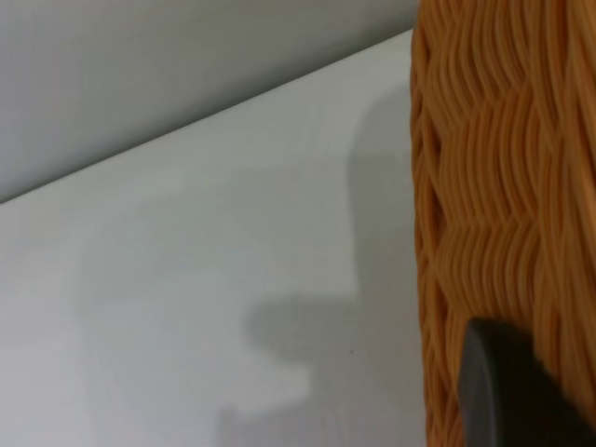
Camera distance of the spot at (400, 194), in inches? Format: JSON
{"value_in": 12.8}
what is distance of the spot at (164, 393) to the camera
(in inches) Format: JSON
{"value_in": 12.0}
distance camera the spot at (174, 166)
(in inches) Format: JSON
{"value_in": 13.5}
How far off is the spot at (387, 29) from whoever took this picture, in inches? Format: JSON
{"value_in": 15.0}
How far from the camera would you say the spot at (11, 169) is, in inches? Format: JSON
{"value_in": 15.3}
what depth is the spot at (101, 288) at
(in inches) Format: JSON
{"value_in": 12.9}
